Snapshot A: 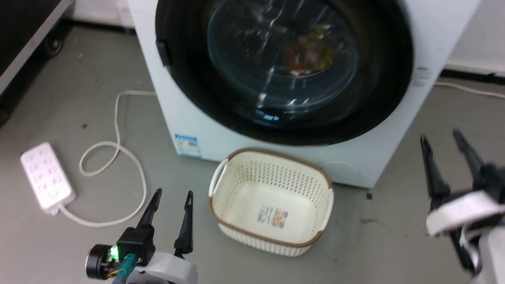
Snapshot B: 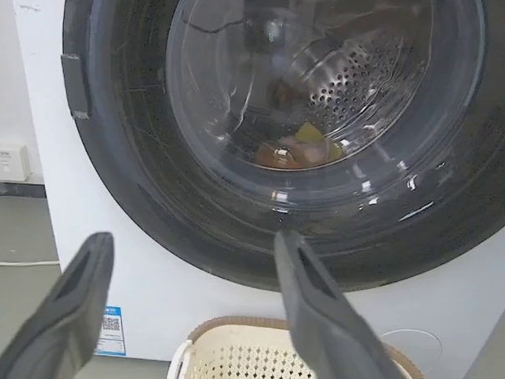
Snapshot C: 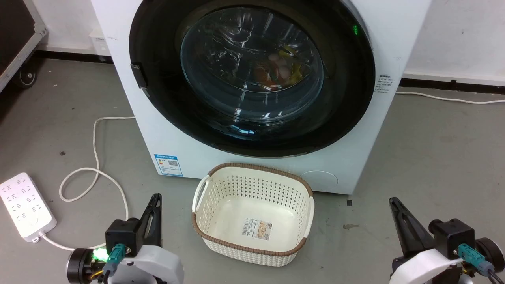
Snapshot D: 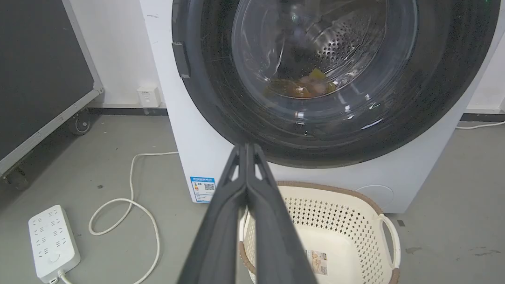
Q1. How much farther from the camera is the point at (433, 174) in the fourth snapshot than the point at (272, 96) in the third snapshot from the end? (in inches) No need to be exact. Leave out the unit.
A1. 12

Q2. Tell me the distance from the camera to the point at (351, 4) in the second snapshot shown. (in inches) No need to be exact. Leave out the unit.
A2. 17

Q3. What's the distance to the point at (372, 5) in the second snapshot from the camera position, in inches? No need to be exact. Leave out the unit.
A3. 17

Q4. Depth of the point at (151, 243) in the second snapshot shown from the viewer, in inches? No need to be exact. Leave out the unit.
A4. 20

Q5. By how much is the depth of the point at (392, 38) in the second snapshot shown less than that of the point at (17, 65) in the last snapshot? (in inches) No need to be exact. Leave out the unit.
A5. 10

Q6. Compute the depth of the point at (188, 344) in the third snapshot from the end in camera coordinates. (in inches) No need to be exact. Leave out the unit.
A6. 20

